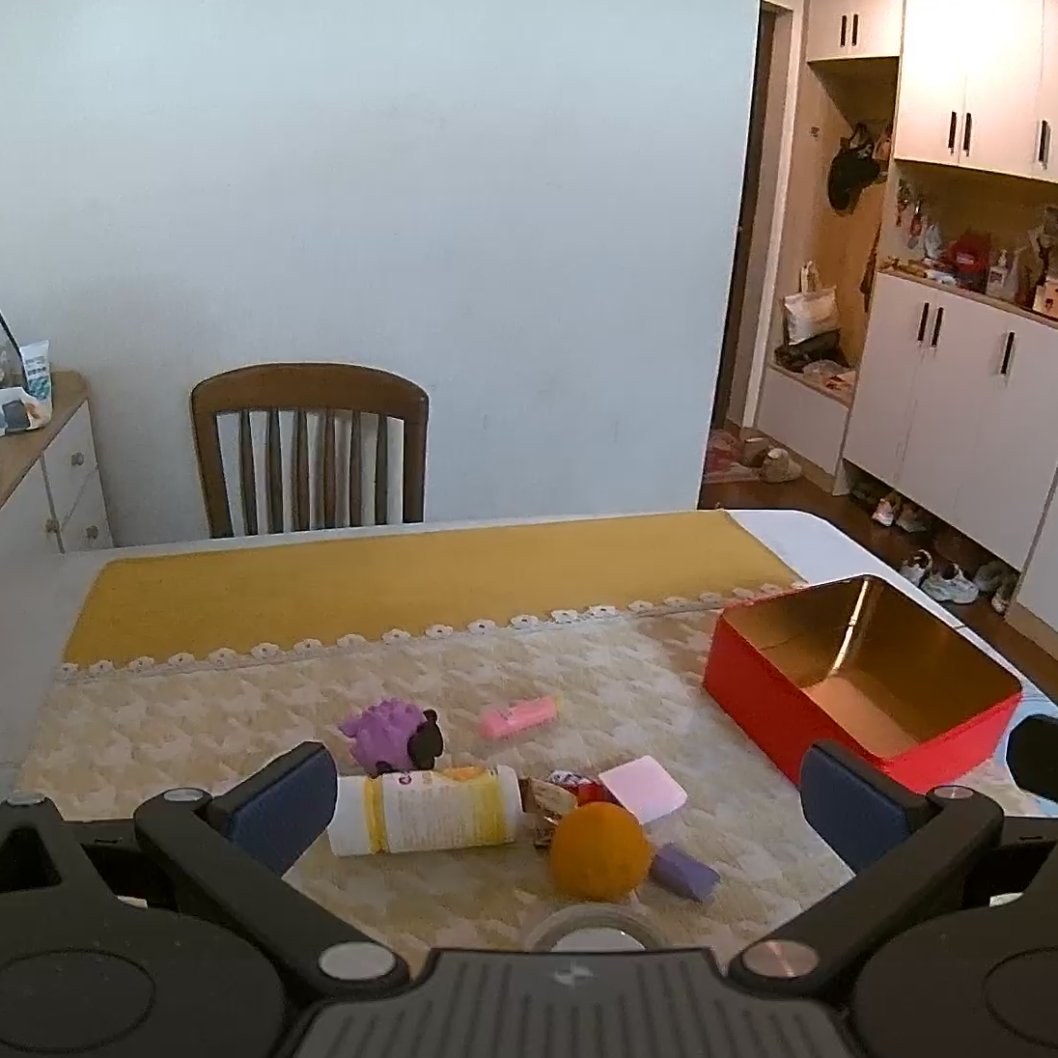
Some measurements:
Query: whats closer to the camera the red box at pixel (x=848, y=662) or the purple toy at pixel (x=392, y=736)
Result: the purple toy
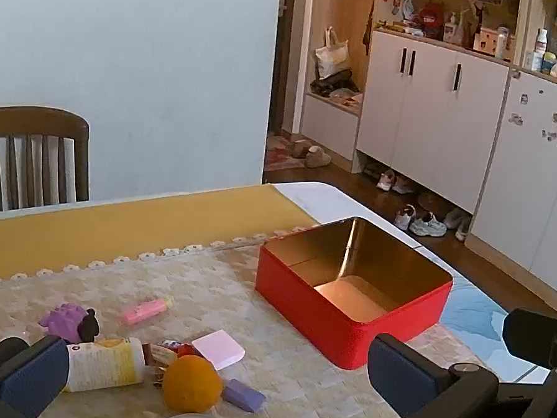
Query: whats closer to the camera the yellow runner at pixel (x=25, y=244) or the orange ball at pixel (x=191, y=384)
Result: the orange ball
